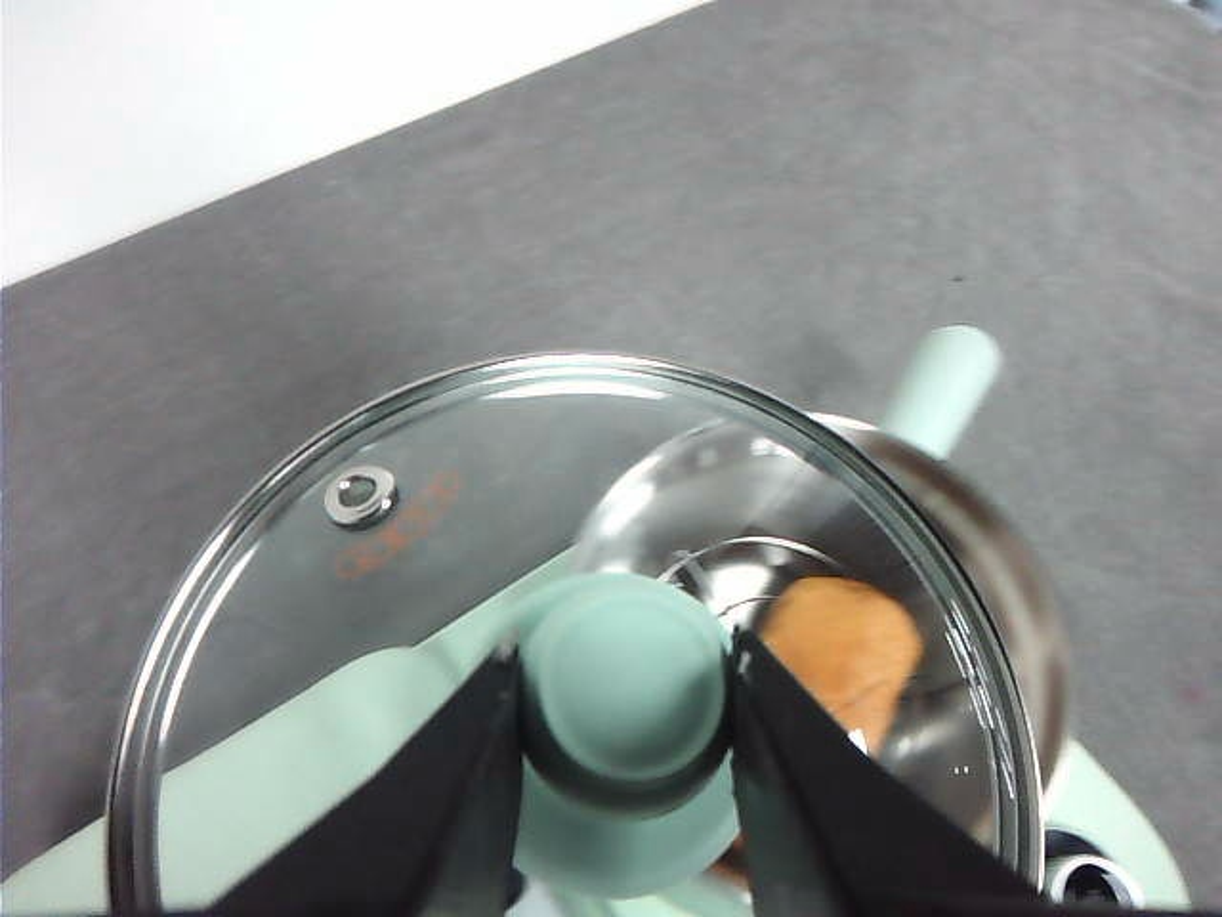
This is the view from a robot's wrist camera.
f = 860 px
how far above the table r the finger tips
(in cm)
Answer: To bring its tips level with the table, the hand must descend 27 centimetres.
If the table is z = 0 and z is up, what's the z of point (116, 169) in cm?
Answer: Measured up from the table, point (116, 169) is at 4 centimetres.
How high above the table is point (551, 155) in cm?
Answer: Relative to the table, the height of point (551, 155) is 0 centimetres.
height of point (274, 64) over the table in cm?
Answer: Measured up from the table, point (274, 64) is at 7 centimetres.
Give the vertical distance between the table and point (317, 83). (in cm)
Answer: Relative to the table, the height of point (317, 83) is 5 centimetres.
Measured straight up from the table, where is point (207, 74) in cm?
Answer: Relative to the table, the height of point (207, 74) is 7 centimetres.
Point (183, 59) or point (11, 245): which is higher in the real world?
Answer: The one that's higher is point (183, 59).
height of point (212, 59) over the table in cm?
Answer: Point (212, 59) is 8 centimetres above the table.
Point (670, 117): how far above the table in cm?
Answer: Relative to the table, the height of point (670, 117) is 0 centimetres.
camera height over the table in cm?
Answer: The lens's height over the table is 39 centimetres.
